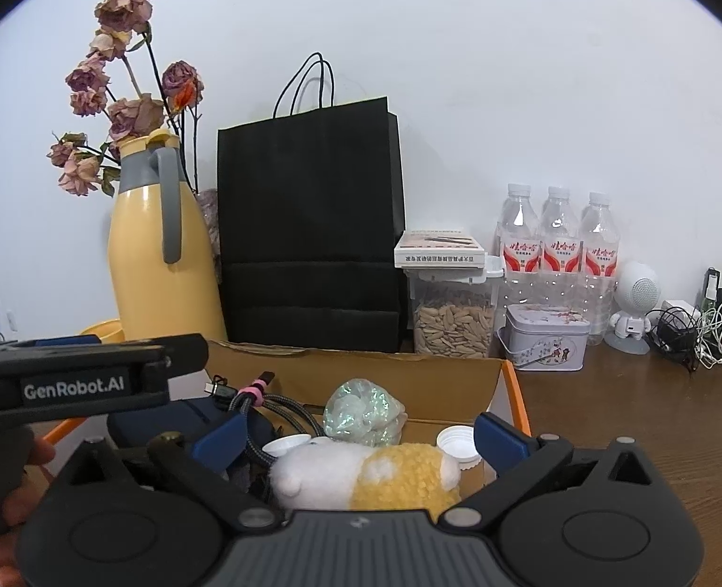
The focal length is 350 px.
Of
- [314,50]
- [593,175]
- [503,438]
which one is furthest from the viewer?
[314,50]

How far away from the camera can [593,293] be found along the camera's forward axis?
1.399 ft

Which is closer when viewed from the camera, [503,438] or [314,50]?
[503,438]

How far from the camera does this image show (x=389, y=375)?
0.30 meters

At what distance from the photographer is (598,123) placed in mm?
403

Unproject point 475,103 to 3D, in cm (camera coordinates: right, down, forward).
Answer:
(16.8, -28.6, 44.7)

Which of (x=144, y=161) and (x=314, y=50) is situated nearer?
(x=144, y=161)

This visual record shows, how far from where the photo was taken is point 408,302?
461mm

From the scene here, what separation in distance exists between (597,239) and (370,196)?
325 millimetres

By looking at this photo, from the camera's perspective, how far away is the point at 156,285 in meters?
0.35

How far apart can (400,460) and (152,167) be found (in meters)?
0.39

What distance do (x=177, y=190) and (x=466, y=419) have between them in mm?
360

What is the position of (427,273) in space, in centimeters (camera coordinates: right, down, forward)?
(7.4, -2.3, 38.9)

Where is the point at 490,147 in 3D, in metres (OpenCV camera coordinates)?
(0.187, -0.219, 0.462)

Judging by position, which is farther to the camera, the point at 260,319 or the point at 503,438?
the point at 260,319

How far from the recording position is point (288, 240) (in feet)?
1.49

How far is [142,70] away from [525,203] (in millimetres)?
792

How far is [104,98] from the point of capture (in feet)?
1.32

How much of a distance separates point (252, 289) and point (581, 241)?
0.48 meters

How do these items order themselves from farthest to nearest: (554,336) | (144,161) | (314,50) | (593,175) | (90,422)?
(314,50) > (593,175) > (554,336) > (144,161) > (90,422)

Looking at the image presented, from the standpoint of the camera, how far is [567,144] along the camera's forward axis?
42.8cm

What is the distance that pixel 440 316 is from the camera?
41.1 centimetres

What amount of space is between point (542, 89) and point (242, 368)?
0.56 meters
